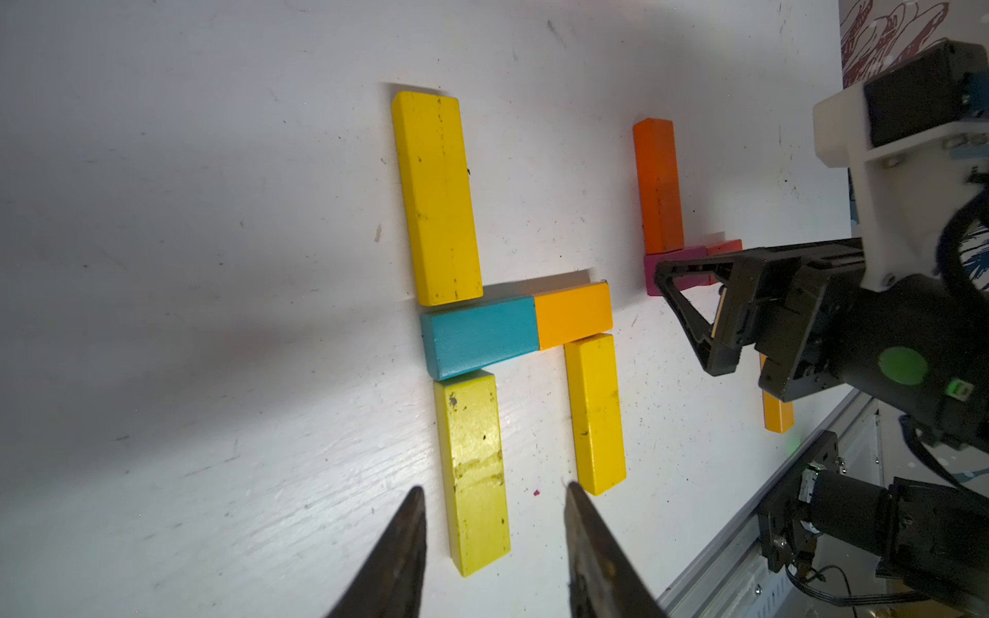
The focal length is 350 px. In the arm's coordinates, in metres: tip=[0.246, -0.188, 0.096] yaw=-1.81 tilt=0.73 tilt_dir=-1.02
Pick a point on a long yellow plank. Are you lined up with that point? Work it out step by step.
Long yellow plank: pixel (592, 365)
Going straight down, the gripper lands at: (399, 419)
Gap right in the picture ≈ 0.113 m
Gap up in the picture ≈ 0.016 m
Picture right, in the arm's axes = (cos(yaw), sin(yaw)) = (cos(-1.81), sin(-1.81)) = (-0.237, -0.972)
Picture up, in the arm's axes = (-sin(yaw), cos(yaw)) = (0.972, -0.237)
Move = gap right × picture right + gap up × picture up = 0.113 × (-0.237, -0.972) + 0.016 × (0.972, -0.237) = (-0.011, -0.114) m
New position = tip + move = (0.246, -0.188) + (-0.011, -0.114) = (0.235, -0.302) m
Distance to move = √((-0.011)² + (-0.114)²) = 0.115 m
Lined up (within 0.02 m)? 0.115 ≥ 0.02, so no
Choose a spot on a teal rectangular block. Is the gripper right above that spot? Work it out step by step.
Teal rectangular block: pixel (479, 336)
Going straight down, the gripper lands at: (399, 419)
Gap right in the picture ≈ 0.034 m
Gap up in the picture ≈ 0.037 m
Picture right, in the arm's axes = (cos(yaw), sin(yaw)) = (cos(-1.81), sin(-1.81)) = (-0.237, -0.972)
Picture up, in the arm's axes = (-sin(yaw), cos(yaw)) = (0.972, -0.237)
Move = gap right × picture right + gap up × picture up = 0.034 × (-0.237, -0.972) + 0.037 × (0.972, -0.237) = (0.028, -0.042) m
New position = tip + move = (0.246, -0.188) + (0.028, -0.042) = (0.274, -0.230) m
Distance to move = √(0.028² + (-0.042)²) = 0.050 m
Lined up (within 0.02 m)? 0.050 ≥ 0.02, so no
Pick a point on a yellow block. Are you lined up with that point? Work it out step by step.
Yellow block: pixel (427, 114)
Going straight down, the gripper lands at: (399, 419)
Gap right in the picture ≈ 0.007 m
Gap up in the picture ≈ 0.132 m
Picture right, in the arm's axes = (cos(yaw), sin(yaw)) = (cos(-1.81), sin(-1.81)) = (-0.237, -0.972)
Picture up, in the arm's axes = (-sin(yaw), cos(yaw)) = (0.972, -0.237)
Move = gap right × picture right + gap up × picture up = 0.007 × (-0.237, -0.972) + 0.132 × (0.972, -0.237) = (0.127, -0.038) m
New position = tip + move = (0.246, -0.188) + (0.127, -0.038) = (0.373, -0.226) m
Distance to move = √(0.127² + (-0.038)²) = 0.133 m
Lined up (within 0.02 m)? 0.133 ≥ 0.02, so no
